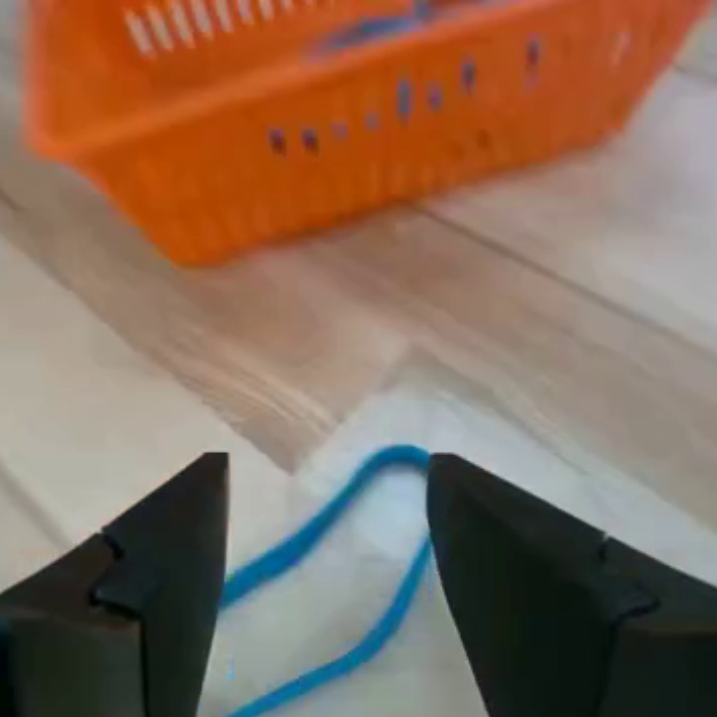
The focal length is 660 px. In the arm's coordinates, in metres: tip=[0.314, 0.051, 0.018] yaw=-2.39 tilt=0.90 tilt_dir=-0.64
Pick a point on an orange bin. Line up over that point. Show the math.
Orange bin: pixel (247, 130)
Spot straight below the gripper: (351, 533)
Error right in the picture ~ -0.012 m
Error up in the picture ~ 0.066 m
Picture right, in the arm's axes = (cos(yaw), sin(yaw)) = (cos(-2.39), sin(-2.39)) = (-0.731, -0.683)
Picture up, in the arm's axes = (-sin(yaw), cos(yaw)) = (0.683, -0.731)
Move = error right * picture right + error up * picture up = -0.012 * (-0.731, -0.683) + 0.066 * (0.683, -0.731) = (0.054, -0.040) m
New position = tip + move = (0.314, 0.051) + (0.054, -0.040) = (0.368, 0.011) m
Distance to move = sqrt(0.054**2 + (-0.040)**2) = 0.067 m
Lined up already (within 0.02 m)? 0.067 >= 0.02, so no
